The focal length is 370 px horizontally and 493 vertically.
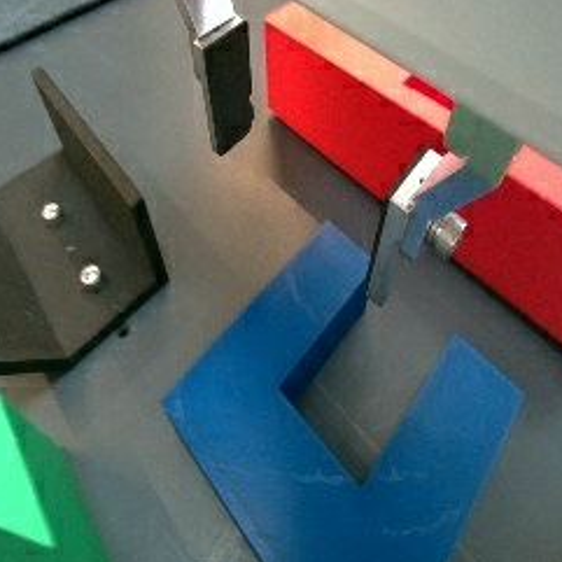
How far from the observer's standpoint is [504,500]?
0.150 metres

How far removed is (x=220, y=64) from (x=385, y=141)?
3.84 inches

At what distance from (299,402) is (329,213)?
0.094 metres

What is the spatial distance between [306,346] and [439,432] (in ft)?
0.180

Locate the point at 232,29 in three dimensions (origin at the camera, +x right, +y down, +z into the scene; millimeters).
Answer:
(-20, -79, 150)

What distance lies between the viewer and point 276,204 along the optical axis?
0.751 feet

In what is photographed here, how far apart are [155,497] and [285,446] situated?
0.063 metres

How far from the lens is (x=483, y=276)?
19.3 centimetres

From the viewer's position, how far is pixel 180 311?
0.635 ft

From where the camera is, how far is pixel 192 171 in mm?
244

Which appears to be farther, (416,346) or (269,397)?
(416,346)

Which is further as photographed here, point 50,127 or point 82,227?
point 50,127

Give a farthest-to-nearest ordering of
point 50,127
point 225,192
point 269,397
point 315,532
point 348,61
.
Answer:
point 50,127, point 225,192, point 348,61, point 269,397, point 315,532

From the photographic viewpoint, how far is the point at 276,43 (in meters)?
0.230

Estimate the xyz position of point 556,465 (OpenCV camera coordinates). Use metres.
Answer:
(0.119, 0.060, 0.156)

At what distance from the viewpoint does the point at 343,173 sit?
241 mm

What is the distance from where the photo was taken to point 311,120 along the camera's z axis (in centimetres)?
23.9

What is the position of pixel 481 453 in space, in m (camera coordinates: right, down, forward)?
(0.072, 0.046, 0.130)

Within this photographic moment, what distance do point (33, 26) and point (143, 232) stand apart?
0.270 m

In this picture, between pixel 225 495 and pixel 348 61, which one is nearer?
pixel 225 495

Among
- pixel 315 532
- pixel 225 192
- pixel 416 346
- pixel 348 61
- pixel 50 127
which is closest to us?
pixel 315 532

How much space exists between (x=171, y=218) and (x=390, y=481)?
16.6 cm

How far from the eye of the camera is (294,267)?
16.8cm
